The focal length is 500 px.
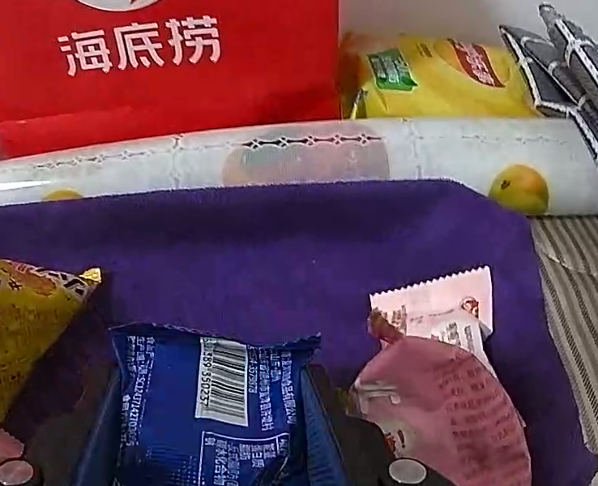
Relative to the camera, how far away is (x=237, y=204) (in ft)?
0.781

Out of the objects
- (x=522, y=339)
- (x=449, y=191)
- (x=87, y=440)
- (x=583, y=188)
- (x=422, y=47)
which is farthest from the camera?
(x=422, y=47)

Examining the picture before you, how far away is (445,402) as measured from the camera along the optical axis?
0.414 ft

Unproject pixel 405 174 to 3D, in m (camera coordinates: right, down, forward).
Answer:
(0.054, -0.034, 0.246)

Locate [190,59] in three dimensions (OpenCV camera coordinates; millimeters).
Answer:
(-57, -102, 258)

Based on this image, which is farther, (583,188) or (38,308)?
(583,188)

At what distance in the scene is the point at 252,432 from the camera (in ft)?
0.329

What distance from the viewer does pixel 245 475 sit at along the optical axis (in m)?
0.094

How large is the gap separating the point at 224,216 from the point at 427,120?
0.409ft

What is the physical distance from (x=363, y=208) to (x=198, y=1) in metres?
0.135

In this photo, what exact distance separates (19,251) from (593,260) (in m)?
0.321

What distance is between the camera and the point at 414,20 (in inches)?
14.49

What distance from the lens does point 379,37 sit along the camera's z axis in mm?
344

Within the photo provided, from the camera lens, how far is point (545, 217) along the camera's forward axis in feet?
0.915

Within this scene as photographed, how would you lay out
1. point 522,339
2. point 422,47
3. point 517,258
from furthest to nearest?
point 422,47, point 517,258, point 522,339

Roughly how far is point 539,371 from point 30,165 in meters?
0.262

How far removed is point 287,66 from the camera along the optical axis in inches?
10.36

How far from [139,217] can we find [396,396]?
16.0 cm

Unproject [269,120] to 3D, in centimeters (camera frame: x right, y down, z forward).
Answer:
(-1.6, -7.1, 28.4)

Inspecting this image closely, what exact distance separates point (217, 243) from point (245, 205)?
24 mm

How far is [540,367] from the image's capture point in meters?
0.163

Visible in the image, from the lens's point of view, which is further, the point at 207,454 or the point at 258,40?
the point at 258,40

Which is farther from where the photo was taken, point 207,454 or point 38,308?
point 38,308
